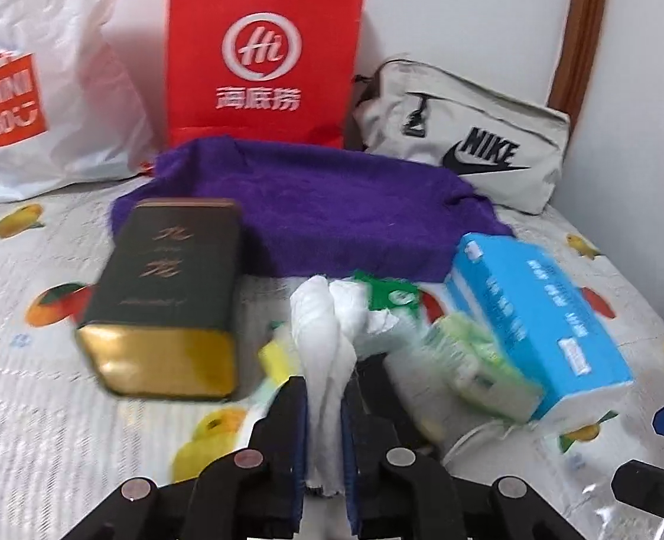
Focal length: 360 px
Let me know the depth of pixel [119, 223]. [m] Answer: 0.239 metres.
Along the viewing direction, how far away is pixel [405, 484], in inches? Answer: 2.7 inches.
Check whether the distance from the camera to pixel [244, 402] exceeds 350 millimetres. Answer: No.
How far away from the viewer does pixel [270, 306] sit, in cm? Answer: 25.2 centimetres.
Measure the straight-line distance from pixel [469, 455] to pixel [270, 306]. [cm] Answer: 16.4 centimetres.
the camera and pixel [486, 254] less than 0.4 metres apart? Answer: Yes.
